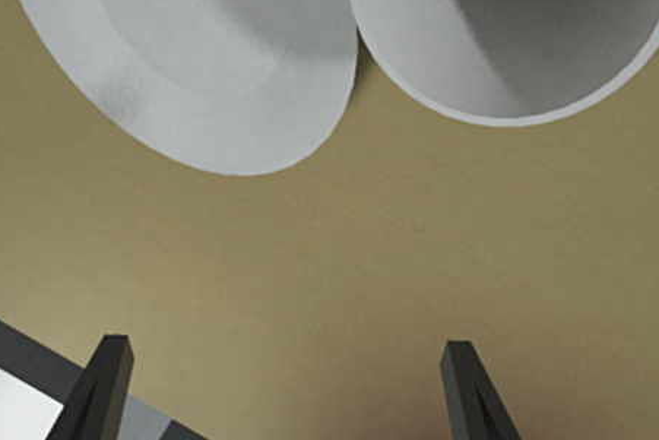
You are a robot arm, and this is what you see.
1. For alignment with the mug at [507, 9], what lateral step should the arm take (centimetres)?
Right 8.3cm
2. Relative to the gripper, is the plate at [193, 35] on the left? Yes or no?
Yes
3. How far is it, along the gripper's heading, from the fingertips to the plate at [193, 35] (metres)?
0.275m
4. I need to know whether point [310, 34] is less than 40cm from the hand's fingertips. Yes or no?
Yes
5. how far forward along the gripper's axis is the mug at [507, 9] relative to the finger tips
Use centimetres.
16.9cm
